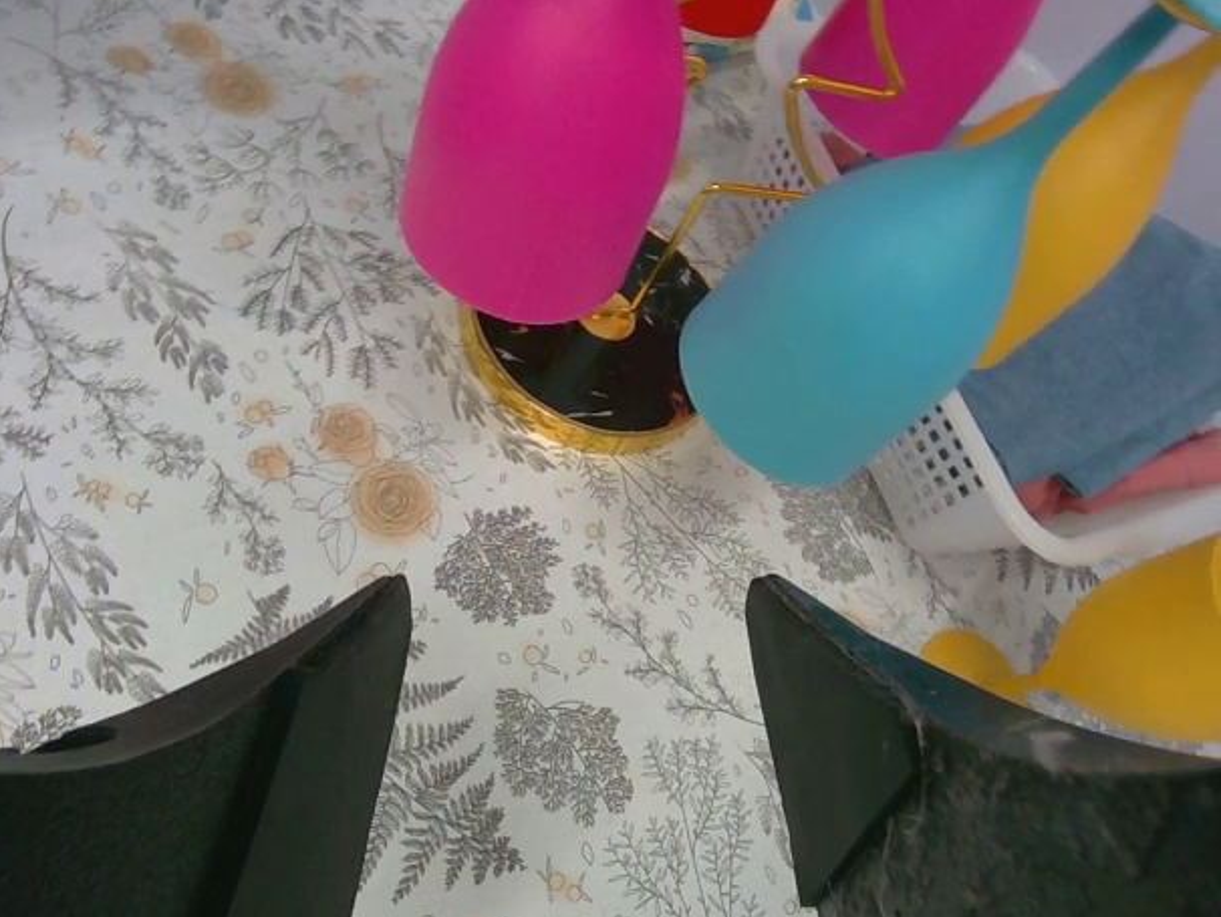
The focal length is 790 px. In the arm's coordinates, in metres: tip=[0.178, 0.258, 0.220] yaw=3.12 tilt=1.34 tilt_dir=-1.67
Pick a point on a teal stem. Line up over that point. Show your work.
Teal stem: pixel (1143, 37)
Going straight down, the gripper lands at: (424, 745)
Error right in the picture ≈ 0.107 m
Error up in the picture ≈ 0.117 m
Picture right, in the arm's axes = (cos(yaw), sin(yaw)) = (cos(3.12), sin(3.12)) = (-1.000, 0.022)
Picture up, in the arm's axes = (-sin(yaw), cos(yaw)) = (-0.022, -1.000)
Move = error right * picture right + error up * picture up = 0.107 * (-1.000, 0.022) + 0.117 * (-0.022, -1.000) = (-0.110, -0.115) m
Goal = tip + move = (0.178, 0.258) + (-0.110, -0.115) = (0.068, 0.143) m
Length of the move = sqrt((-0.110)^2 + (-0.115)^2) = 0.159 m
Lined up to begin with (within 0.02 m)? 0.159 >= 0.02, so no
